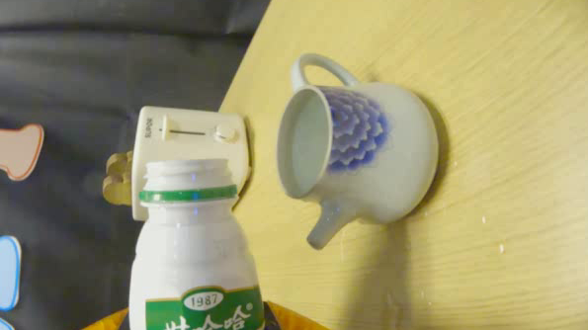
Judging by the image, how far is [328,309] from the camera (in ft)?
0.77

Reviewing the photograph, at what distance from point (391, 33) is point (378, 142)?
0.410 feet

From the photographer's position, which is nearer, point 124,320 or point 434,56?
point 124,320

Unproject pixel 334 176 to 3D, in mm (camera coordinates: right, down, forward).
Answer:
(18, 6, 143)

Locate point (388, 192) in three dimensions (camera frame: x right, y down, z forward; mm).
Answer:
(47, 14, 152)

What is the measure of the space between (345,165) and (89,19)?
858mm

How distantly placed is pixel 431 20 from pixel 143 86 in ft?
2.42

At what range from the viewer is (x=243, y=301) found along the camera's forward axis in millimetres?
105

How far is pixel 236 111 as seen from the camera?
643 mm

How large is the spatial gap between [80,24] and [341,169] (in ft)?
2.86

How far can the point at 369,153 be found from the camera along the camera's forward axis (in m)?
0.14

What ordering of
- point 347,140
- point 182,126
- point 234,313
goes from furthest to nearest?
point 182,126 > point 347,140 > point 234,313

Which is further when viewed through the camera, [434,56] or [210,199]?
[434,56]

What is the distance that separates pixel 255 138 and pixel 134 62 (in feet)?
1.64

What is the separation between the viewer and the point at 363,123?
14.4 centimetres

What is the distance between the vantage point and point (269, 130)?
17.51 inches

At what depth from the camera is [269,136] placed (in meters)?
0.44

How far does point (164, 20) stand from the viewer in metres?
0.72

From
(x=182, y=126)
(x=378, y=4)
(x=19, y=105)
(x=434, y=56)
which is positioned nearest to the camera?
(x=434, y=56)

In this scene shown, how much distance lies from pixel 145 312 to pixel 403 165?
0.13 metres

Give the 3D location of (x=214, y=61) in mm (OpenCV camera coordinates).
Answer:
(-209, -336, 849)

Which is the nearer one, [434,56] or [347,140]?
[347,140]

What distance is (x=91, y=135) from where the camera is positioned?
2.000ft
